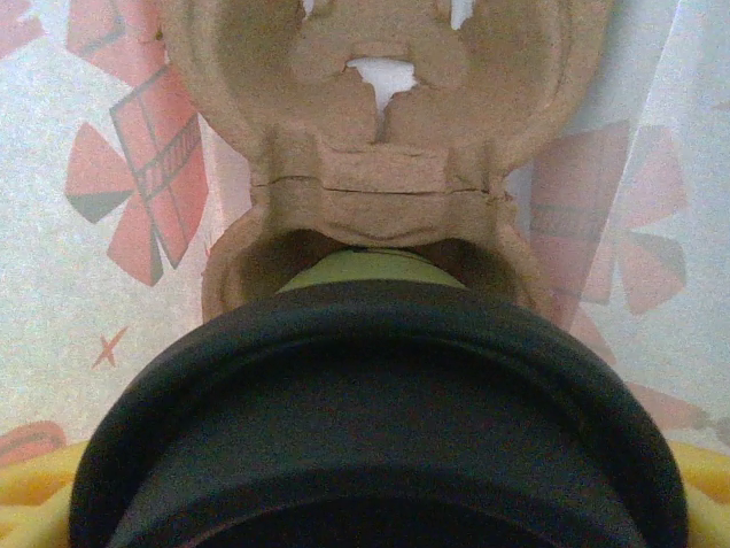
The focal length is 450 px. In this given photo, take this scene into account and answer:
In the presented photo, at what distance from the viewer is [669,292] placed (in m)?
0.18

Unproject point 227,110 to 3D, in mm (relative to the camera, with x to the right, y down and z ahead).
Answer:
(-36, -43, 118)

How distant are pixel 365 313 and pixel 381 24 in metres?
0.12

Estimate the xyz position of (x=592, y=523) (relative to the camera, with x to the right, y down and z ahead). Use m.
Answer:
(0.024, 0.026, 0.046)

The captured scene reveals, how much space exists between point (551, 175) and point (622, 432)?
0.389 feet

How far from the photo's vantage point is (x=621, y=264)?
0.17 m

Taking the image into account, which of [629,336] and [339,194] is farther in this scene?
[629,336]

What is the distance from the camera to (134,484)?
2.61 inches

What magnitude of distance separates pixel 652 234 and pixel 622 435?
0.14 m

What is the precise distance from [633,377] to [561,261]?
0.221 feet

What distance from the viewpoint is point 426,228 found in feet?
0.40

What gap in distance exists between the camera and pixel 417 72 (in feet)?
0.48

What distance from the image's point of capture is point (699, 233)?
6.59 inches

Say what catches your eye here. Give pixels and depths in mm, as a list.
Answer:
- brown pulp carrier (378,170): 120 mm

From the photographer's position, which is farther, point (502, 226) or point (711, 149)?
point (711, 149)

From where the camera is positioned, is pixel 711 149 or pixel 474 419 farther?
pixel 711 149

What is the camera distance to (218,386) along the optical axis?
62 mm

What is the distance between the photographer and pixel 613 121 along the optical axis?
151mm
